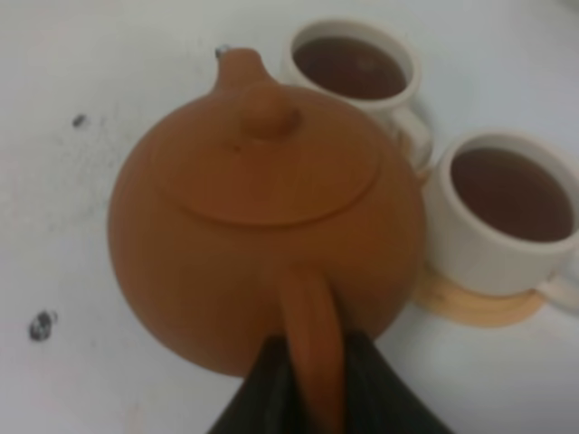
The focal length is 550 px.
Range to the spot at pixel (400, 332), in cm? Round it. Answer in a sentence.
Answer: The spot at pixel (400, 332) is at a depth of 21 centimetres.
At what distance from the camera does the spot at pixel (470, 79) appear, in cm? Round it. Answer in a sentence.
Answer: The spot at pixel (470, 79) is at a depth of 30 centimetres.
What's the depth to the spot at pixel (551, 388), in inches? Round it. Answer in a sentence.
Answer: The depth of the spot at pixel (551, 388) is 8 inches.
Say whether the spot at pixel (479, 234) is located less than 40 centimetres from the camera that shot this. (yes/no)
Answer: Yes
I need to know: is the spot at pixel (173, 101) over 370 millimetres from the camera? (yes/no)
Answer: No
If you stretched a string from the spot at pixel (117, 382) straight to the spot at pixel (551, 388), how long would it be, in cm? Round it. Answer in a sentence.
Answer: distance from the spot at pixel (117, 382) to the spot at pixel (551, 388) is roughly 15 centimetres
